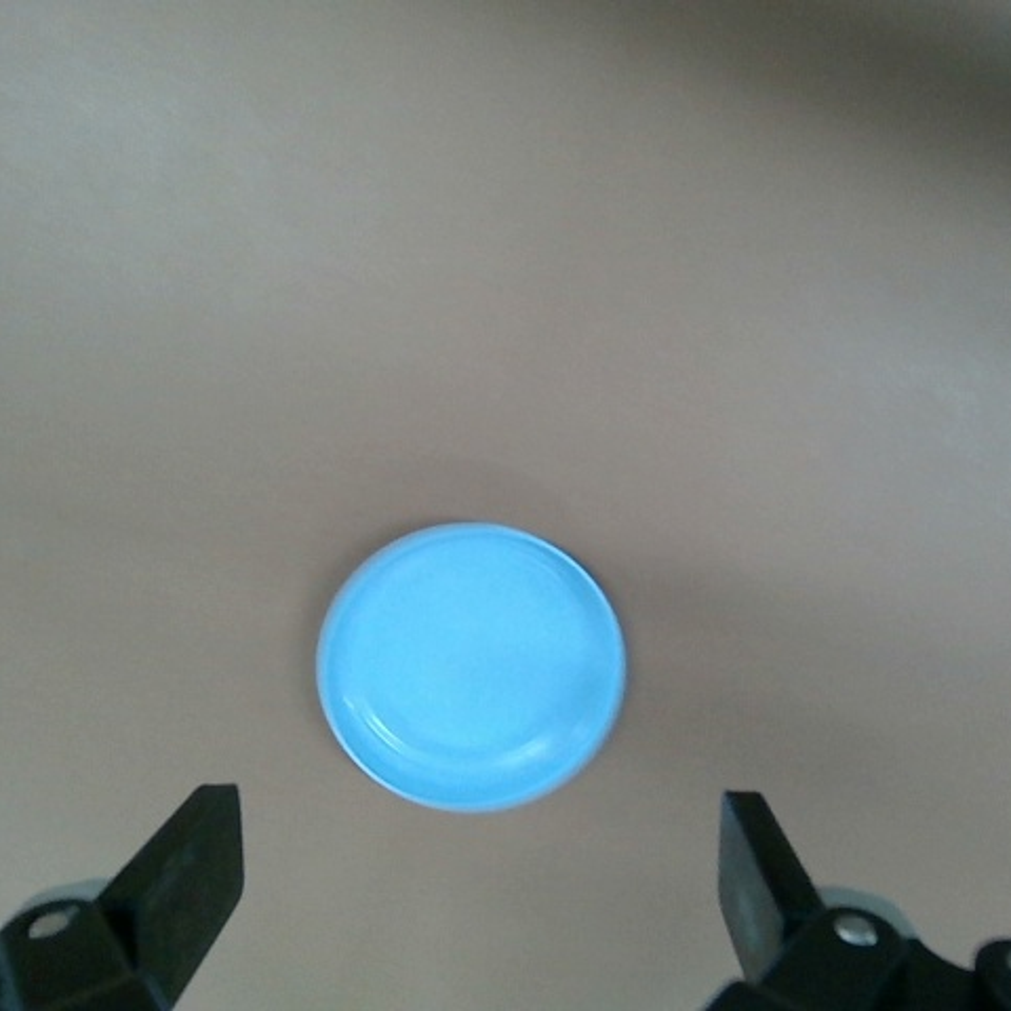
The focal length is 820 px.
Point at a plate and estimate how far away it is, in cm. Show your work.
Pixel: (468, 651)
Edge pixels: (319, 666), (624, 666)
Size in the image = 624 − 319 = 305 px
Physical size ≈ 20.2 cm
Distance = focal length × physical size / size in the image = 820 × 20.2 / 305 = 54.3 cm
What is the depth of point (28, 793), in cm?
55.0
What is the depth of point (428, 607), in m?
0.541
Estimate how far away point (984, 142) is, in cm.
51.8
